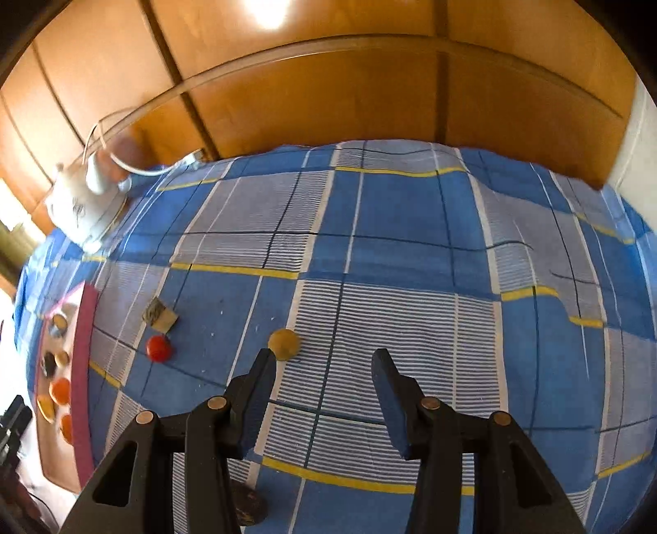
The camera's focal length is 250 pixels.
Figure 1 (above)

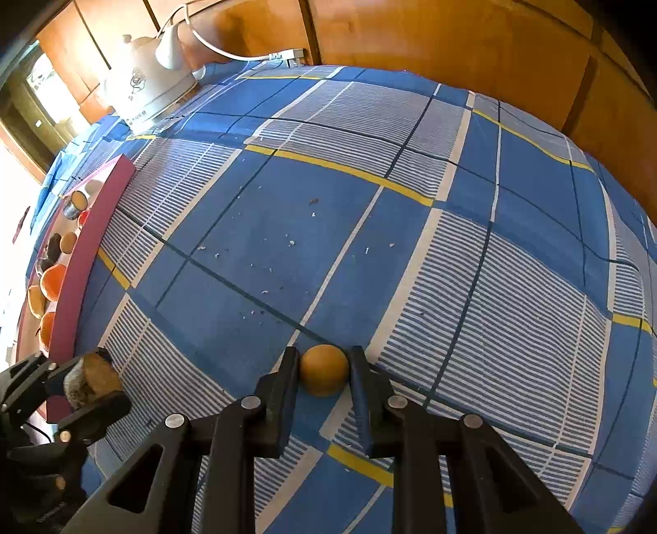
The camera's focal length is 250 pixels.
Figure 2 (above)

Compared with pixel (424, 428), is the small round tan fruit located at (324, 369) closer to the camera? No
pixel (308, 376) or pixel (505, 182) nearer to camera Pixel (308, 376) is nearer.
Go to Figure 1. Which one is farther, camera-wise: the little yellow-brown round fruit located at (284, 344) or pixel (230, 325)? Pixel (230, 325), I'd say.
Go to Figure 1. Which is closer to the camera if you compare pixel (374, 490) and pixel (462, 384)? Closer: pixel (374, 490)
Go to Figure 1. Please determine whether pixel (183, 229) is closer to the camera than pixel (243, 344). No
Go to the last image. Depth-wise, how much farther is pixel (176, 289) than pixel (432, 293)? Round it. It's 1 inch deeper.
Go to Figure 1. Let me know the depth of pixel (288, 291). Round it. 8 inches or so.
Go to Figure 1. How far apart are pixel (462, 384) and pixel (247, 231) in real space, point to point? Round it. roughly 10 inches
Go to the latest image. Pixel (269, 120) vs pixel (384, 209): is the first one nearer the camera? No
